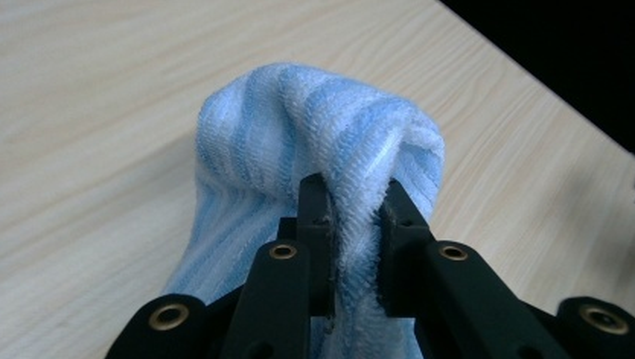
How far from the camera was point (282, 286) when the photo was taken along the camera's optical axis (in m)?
0.06

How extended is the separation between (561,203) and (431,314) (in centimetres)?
27.6

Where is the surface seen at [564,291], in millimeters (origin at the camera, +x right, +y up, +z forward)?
(177, -80, 234)

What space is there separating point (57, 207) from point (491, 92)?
14.21 inches

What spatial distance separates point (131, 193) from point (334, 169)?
156 millimetres

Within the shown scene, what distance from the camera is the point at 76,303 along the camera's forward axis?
16.4cm

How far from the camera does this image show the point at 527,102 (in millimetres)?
329

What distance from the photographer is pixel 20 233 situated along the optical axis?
0.567 feet

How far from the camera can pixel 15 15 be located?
0.23 m

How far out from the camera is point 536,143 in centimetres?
30.3

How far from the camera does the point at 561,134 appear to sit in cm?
31.7

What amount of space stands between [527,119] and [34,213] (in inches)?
15.37

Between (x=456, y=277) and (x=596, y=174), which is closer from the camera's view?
(x=456, y=277)

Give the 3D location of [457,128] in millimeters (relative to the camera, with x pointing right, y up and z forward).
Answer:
(123, 45, 290)

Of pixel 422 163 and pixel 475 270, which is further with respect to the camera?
pixel 422 163

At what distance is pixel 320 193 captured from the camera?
0.09m

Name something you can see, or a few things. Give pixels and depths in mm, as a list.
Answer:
- towel [315,140]: 94 mm

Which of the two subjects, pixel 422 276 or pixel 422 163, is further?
pixel 422 163
